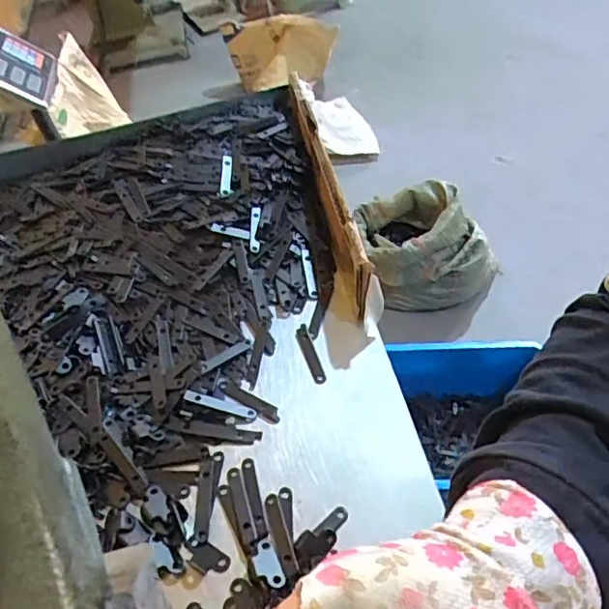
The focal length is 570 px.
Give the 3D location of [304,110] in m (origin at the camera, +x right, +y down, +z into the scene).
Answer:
(0.000, -0.179, 0.531)

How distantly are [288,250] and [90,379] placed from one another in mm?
182

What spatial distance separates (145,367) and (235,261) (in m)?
0.12

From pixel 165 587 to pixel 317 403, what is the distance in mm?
141

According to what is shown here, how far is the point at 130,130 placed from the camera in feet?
1.99

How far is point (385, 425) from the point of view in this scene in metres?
0.37

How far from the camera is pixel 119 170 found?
1.855ft

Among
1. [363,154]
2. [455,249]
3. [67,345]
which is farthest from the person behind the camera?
[363,154]

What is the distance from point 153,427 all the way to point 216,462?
5.1 centimetres

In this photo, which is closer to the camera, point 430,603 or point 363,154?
point 430,603

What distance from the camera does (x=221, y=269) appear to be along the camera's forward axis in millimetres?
470

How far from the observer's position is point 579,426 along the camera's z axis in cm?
26.8

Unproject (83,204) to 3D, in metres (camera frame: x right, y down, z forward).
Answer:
(-0.207, -0.094, 0.539)

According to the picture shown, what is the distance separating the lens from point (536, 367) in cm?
31.4

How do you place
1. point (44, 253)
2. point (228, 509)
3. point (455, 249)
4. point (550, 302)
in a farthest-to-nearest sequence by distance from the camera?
point (550, 302)
point (455, 249)
point (44, 253)
point (228, 509)

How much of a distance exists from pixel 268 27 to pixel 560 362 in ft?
6.94

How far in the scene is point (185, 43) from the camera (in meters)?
2.54

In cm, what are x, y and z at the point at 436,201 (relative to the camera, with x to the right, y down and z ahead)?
(31.7, -24.8, 138.2)

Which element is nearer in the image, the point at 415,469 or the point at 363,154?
the point at 415,469

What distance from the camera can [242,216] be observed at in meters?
0.49

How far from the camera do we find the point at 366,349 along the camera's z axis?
1.326 feet

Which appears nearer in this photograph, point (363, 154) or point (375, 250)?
point (375, 250)

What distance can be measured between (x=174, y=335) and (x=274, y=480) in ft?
0.46
